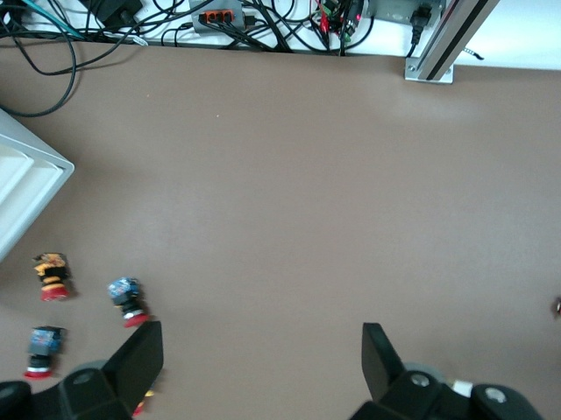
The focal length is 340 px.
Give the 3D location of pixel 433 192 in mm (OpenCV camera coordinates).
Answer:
(249, -36, 560)

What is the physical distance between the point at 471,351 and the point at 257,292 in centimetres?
34.8

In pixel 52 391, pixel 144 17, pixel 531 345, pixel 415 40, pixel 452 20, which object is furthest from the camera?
pixel 144 17

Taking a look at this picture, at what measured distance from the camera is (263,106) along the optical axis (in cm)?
59.9

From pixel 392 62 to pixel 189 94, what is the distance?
0.364 m

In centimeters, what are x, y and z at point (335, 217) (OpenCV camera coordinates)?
(8.7, 0.6, 56.6)

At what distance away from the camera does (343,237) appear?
1.841ft

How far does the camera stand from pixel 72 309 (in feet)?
1.886

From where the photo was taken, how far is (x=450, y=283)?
54.1cm

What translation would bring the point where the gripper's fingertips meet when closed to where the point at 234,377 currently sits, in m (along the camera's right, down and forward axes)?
(-0.068, 0.201, 0.379)

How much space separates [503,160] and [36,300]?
82.7 centimetres

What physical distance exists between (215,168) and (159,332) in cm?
46.2

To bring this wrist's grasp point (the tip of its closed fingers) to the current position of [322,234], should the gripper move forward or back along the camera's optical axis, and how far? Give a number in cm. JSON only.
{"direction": "forward", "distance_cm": 40.0}

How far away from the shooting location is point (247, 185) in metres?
0.583

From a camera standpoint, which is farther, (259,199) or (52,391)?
(259,199)

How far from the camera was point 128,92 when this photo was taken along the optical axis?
62.0cm

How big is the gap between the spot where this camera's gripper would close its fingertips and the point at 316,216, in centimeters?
41.4

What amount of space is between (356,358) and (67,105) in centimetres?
67.9

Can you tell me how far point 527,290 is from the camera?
0.532 meters

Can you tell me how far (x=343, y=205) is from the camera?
568mm

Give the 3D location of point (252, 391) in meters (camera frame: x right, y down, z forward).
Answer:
(-0.050, 0.284, 0.538)

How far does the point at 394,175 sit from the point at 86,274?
55.2cm

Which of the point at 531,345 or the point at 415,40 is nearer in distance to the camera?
the point at 531,345

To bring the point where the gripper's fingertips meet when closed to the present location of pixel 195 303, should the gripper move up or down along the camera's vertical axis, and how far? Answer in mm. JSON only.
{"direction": "down", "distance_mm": 86}

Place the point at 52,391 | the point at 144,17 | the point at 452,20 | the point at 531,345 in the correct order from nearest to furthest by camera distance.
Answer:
the point at 52,391, the point at 452,20, the point at 531,345, the point at 144,17

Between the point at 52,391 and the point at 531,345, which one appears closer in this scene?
the point at 52,391

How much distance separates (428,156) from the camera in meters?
0.568
